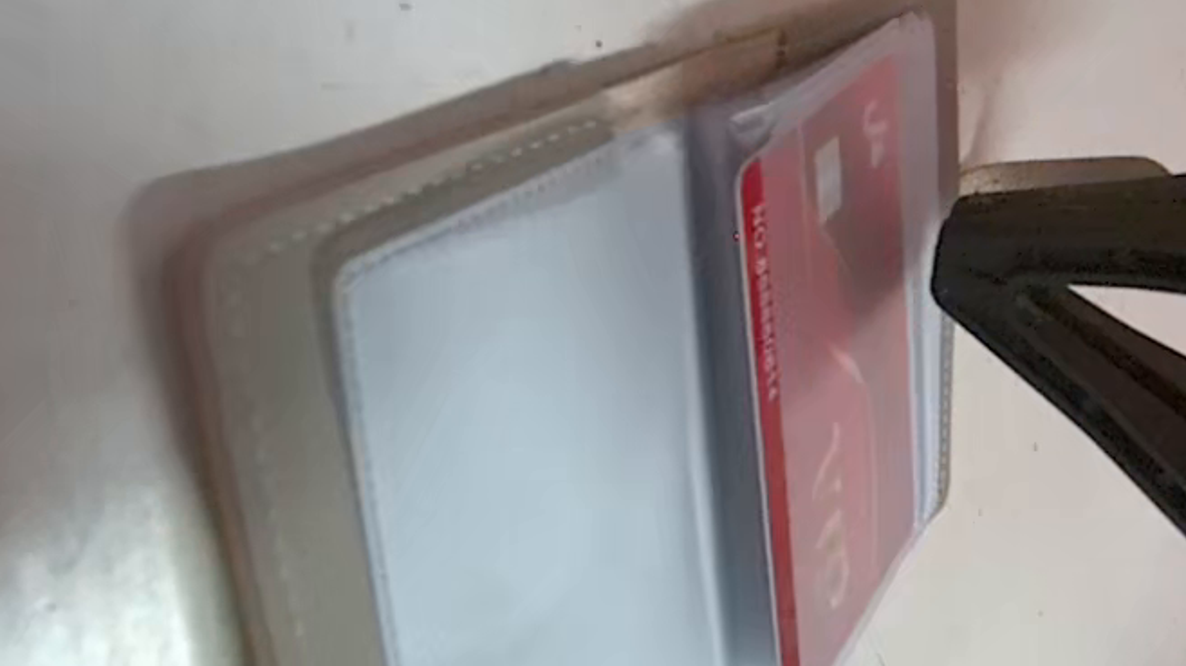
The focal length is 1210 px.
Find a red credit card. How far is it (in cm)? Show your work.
Pixel: (820, 179)
Edges: (821, 106), (841, 649)
Span in the image = √((841 − 821)² + (649 − 106)²) = 543 px
Real span ≈ 8.4 cm
Depth = focal length × real span ÷ span in the image = 1210 × 8.4 ÷ 543 = 18.7 cm
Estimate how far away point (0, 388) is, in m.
0.10
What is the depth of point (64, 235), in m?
0.10
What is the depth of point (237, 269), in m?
0.11
